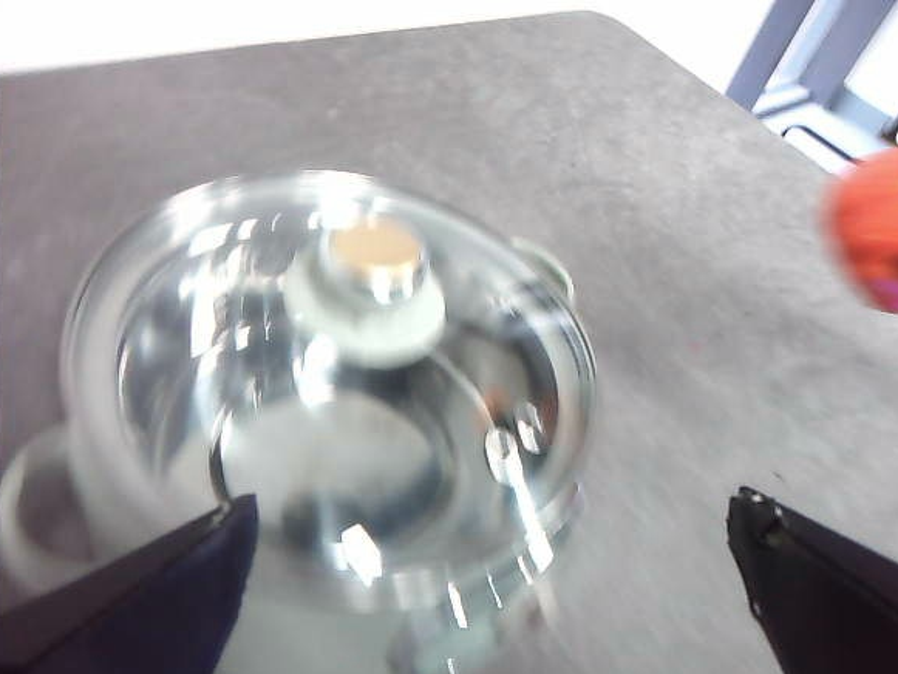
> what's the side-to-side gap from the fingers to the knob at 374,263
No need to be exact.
2 in to the left
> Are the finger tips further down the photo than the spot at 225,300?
yes
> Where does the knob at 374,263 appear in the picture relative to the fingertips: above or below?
above
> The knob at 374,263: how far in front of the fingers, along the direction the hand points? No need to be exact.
7 in
